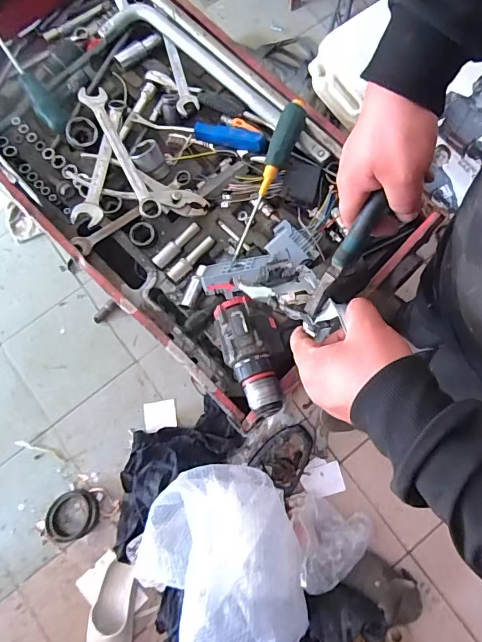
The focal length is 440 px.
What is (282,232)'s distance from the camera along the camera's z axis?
56.5 centimetres

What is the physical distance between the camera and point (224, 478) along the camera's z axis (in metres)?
1.181

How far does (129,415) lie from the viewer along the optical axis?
53.67 inches

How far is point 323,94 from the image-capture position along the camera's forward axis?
52.61 inches

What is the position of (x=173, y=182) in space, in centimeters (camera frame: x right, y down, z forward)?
(-8.9, -19.9, 60.3)

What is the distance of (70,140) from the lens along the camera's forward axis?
0.609m

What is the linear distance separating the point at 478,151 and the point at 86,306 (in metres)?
1.178

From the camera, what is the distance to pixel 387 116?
12.80 inches

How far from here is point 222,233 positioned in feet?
1.963

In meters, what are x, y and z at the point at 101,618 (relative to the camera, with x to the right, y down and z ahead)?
(-0.355, 0.771, 1.277)

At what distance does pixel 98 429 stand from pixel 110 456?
0.282ft

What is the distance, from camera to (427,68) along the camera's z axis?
1.009 feet

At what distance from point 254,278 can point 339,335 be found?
5.17 inches

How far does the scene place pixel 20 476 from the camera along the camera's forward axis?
1375 millimetres

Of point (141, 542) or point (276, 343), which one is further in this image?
point (141, 542)

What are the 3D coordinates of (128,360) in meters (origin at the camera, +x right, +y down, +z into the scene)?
(-0.327, 0.104, 1.371)

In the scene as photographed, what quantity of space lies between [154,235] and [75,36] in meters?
0.367

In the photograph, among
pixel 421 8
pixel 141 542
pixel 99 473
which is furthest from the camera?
pixel 99 473

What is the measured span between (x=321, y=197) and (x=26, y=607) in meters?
1.385

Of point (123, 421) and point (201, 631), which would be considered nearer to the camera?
point (201, 631)

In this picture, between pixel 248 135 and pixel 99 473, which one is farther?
pixel 99 473

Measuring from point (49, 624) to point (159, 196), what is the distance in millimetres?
1283

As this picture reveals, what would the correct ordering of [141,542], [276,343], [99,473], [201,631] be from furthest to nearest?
[99,473], [141,542], [201,631], [276,343]
